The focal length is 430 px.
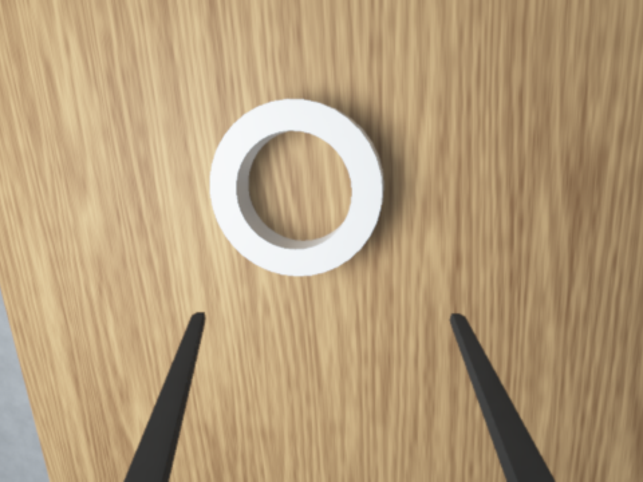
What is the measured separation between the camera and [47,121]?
1.038 ft

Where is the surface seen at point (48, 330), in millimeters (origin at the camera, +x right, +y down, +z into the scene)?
(-241, 79, 368)

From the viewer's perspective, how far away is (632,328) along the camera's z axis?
278 millimetres

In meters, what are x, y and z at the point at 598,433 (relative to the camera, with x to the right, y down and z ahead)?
(0.185, 0.129, 0.300)

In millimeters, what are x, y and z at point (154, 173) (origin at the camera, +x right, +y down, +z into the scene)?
(-123, -50, 311)

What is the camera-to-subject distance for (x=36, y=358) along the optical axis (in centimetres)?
37.9

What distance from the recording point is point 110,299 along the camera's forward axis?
1.138ft

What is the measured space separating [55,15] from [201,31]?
0.368 ft

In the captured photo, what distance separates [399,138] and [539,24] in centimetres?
9.5

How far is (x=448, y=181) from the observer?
0.276 meters

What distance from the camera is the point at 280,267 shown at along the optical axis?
0.285 metres

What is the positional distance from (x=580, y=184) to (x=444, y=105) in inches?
3.64

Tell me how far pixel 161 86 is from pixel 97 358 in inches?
9.35

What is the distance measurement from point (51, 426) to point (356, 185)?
14.74 inches

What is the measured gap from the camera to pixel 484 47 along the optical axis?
0.832 ft

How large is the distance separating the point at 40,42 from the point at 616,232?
405 millimetres

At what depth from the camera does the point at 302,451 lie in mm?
349

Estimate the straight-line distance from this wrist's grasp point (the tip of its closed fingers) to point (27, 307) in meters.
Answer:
0.340

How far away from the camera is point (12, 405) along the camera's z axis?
1.278m
